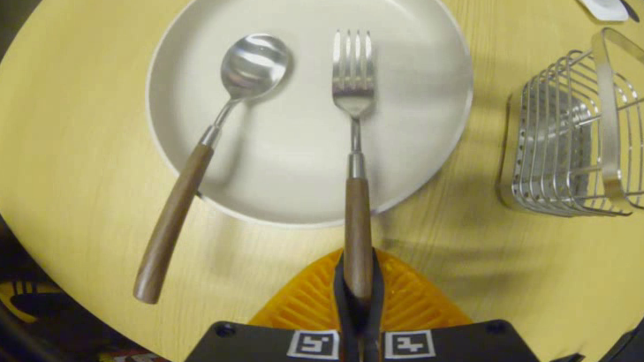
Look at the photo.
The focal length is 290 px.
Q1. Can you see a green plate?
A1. no

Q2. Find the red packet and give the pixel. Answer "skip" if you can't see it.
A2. skip

